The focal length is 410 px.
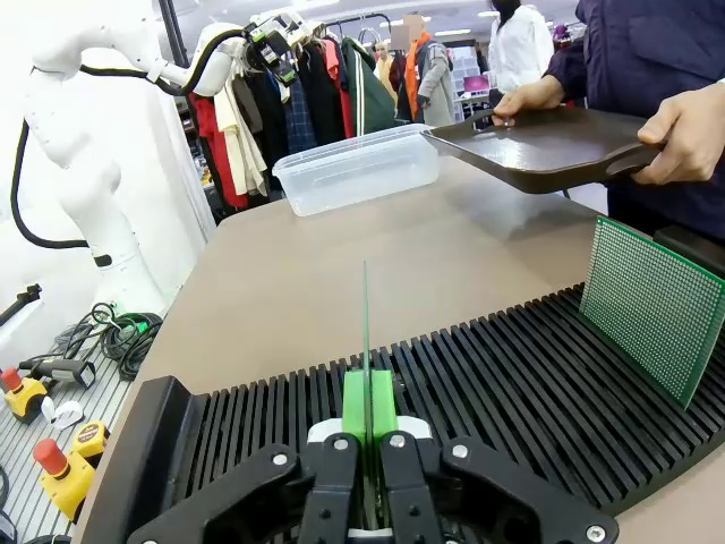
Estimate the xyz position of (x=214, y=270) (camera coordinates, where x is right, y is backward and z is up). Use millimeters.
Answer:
(-237, -622, 18)

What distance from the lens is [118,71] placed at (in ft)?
2.45

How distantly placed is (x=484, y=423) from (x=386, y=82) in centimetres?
395.1

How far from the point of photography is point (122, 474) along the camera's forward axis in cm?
19.6

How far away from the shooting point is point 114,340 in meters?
0.73

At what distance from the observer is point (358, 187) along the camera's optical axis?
748 mm

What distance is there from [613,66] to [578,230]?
259mm

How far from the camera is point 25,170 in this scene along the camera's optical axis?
1.52m

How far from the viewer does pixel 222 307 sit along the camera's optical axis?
0.49m

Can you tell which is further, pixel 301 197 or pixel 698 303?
pixel 301 197

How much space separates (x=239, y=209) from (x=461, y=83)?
23.434 ft

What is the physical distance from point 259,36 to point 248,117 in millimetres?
1232

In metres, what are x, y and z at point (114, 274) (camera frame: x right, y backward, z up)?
(-0.546, -0.784, 0.015)

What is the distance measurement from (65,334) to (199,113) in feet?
4.66

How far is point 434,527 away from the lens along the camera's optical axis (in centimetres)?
7.7

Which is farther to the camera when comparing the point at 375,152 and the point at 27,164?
the point at 27,164

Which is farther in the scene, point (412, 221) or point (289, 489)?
point (412, 221)

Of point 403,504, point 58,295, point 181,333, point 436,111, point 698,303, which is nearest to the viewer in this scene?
point 403,504

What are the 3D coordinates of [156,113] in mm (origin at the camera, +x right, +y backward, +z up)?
(-1013, -1708, 822)

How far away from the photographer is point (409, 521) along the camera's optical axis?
0.08m

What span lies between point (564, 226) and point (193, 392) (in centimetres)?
45.7

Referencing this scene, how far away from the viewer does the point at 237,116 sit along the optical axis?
5.871 feet

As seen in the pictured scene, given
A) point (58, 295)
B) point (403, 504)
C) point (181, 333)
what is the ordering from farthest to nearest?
point (58, 295)
point (181, 333)
point (403, 504)
